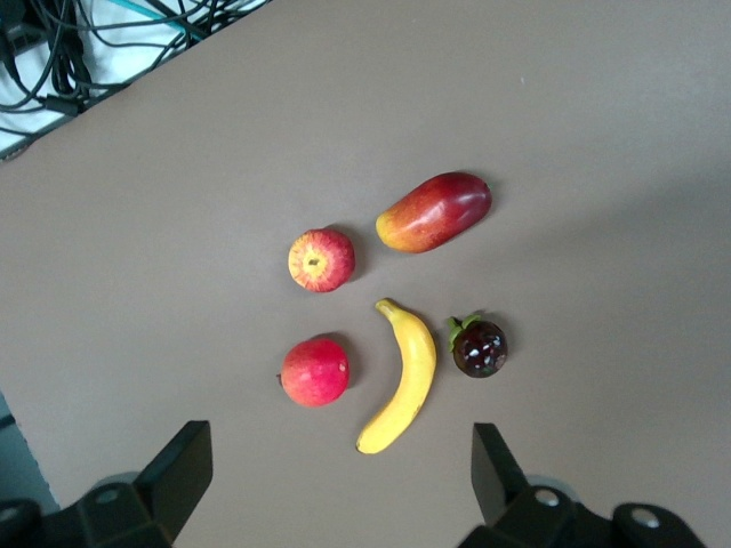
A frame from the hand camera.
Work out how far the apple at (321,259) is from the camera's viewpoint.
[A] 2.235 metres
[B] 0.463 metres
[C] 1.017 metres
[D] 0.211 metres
B
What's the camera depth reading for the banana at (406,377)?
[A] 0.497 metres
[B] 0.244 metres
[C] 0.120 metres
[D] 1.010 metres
A
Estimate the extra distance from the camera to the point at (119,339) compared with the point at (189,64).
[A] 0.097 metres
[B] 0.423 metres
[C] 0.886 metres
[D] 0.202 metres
A
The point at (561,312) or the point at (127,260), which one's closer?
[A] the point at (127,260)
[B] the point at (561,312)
B
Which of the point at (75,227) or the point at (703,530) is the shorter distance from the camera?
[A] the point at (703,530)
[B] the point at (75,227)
A
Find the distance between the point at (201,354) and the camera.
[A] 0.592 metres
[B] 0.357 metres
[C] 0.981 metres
A
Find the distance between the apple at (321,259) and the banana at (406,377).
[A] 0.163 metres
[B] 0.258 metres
A
